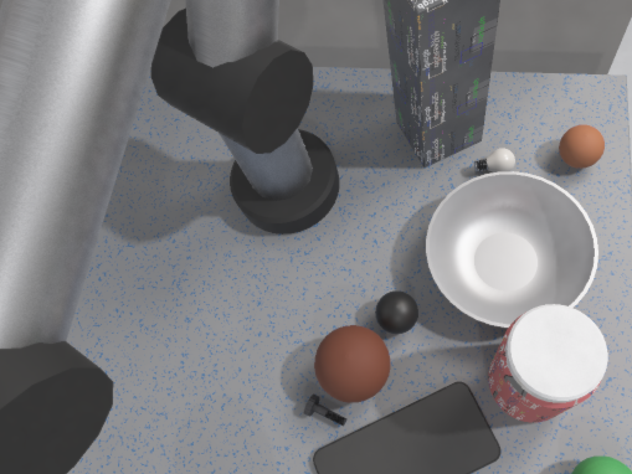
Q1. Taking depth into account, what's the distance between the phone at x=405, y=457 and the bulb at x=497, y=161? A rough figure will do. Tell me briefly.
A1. Just about 29 centimetres.

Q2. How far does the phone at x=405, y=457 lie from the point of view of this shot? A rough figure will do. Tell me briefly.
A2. 49 centimetres from the camera.

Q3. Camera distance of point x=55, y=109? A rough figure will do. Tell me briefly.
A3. 26 centimetres or so.

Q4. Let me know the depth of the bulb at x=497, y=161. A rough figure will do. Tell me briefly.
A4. 56 centimetres from the camera.

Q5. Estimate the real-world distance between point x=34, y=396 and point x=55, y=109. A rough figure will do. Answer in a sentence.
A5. The distance is about 12 centimetres.

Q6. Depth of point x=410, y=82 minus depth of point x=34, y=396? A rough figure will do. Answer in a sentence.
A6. Point x=410, y=82 sits 25 centimetres further back.

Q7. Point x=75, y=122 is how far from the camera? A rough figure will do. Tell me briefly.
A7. Roughly 26 centimetres from the viewpoint.

